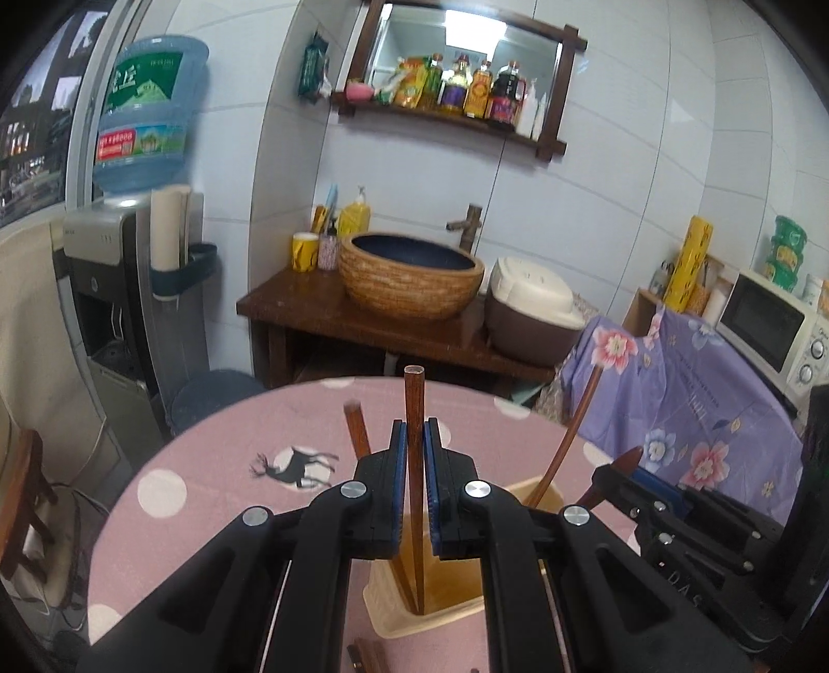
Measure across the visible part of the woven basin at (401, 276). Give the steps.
Actual span ~ 34.5 cm
Opposite edges: (338, 264), (477, 291)
Span in pixels = sqrt((477 - 338)**2 + (291 - 264)**2) = 142 px
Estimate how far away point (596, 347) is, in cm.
70.9
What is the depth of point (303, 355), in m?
0.894
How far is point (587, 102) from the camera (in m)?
0.728
